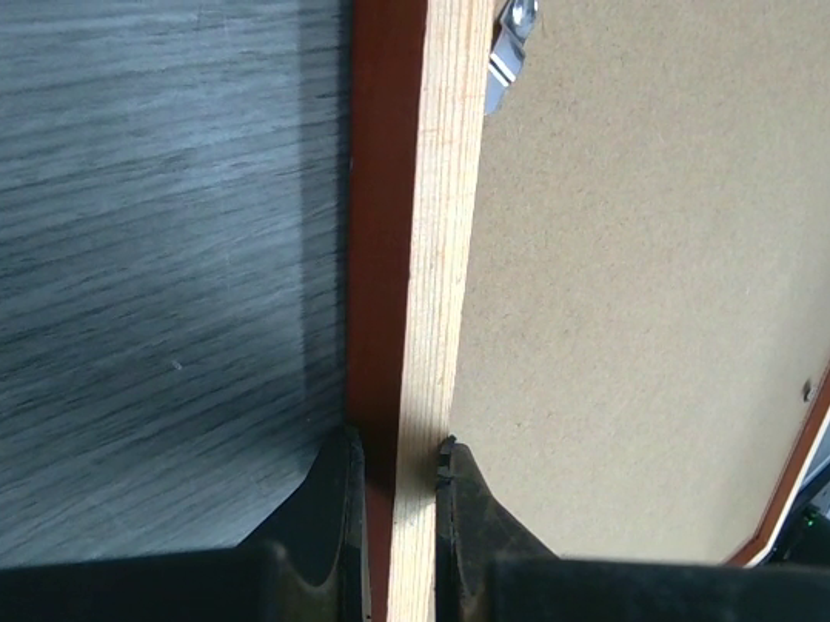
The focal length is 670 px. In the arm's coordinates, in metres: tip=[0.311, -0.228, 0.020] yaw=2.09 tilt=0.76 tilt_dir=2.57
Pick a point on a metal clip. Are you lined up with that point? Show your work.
Metal clip: pixel (512, 46)
Where the gripper would land if lowered straight down: (381, 431)
Error right in the picture ≈ 0.029 m
Error up in the picture ≈ 0.080 m
Picture right, in the arm's axes = (cos(yaw), sin(yaw)) = (cos(2.09), sin(2.09)) = (-0.496, 0.868)
Picture up, in the arm's axes = (-sin(yaw), cos(yaw)) = (-0.868, -0.496)
Move = error right · picture right + error up · picture up = 0.029 · (-0.496, 0.868) + 0.080 · (-0.868, -0.496) = (-0.084, -0.015) m
Target = tip + move = (0.311, -0.228) + (-0.084, -0.015) = (0.227, -0.243) m
Length of the move = √((-0.084)² + (-0.015)²) = 0.085 m
Lined up (within 0.02 m)? 0.085 ≥ 0.02, so no
